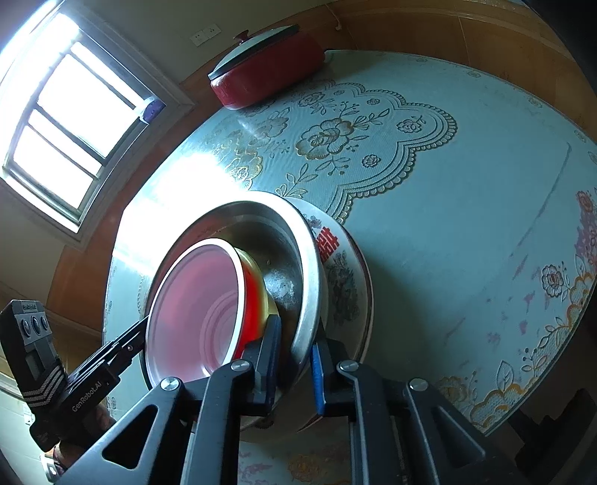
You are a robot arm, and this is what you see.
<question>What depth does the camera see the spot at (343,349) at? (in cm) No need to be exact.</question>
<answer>9 cm.</answer>
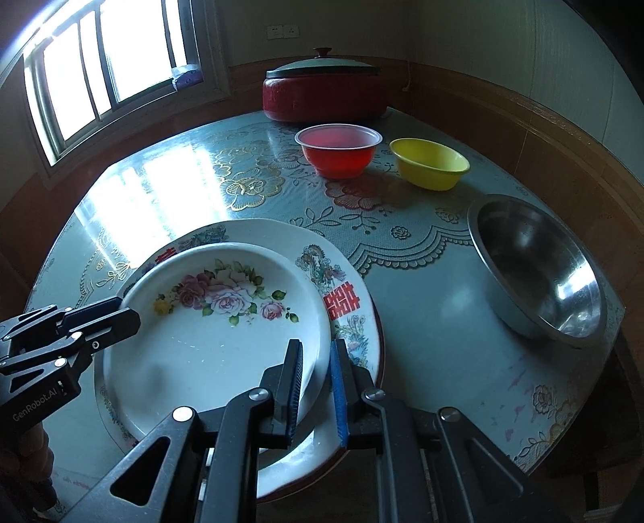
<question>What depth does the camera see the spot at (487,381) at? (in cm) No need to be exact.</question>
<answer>14 cm.</answer>
